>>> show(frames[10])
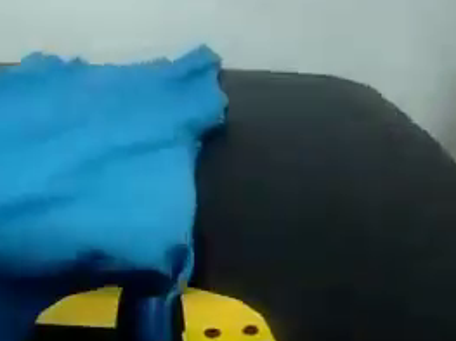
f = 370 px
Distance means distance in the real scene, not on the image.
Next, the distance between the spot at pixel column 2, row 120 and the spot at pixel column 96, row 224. 0.217 m
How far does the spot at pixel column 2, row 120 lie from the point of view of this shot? 0.290 m
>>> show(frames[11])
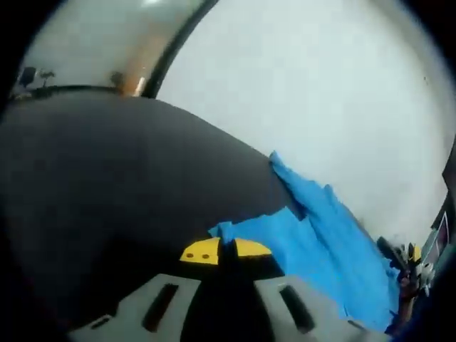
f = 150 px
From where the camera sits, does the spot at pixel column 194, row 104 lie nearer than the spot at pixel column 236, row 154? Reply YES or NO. NO
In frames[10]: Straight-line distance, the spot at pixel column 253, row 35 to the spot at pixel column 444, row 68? 0.399 m
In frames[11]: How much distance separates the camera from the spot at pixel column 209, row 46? 0.513 m
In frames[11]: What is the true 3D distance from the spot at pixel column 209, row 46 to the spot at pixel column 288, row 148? 0.600 m
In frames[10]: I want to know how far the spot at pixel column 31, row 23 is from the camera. 0.713 m
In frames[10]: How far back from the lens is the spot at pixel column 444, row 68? 0.625 m
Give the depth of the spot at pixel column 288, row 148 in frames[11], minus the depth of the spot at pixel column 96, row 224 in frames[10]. 0.477 m
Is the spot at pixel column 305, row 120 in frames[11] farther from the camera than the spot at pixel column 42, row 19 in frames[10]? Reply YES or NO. NO
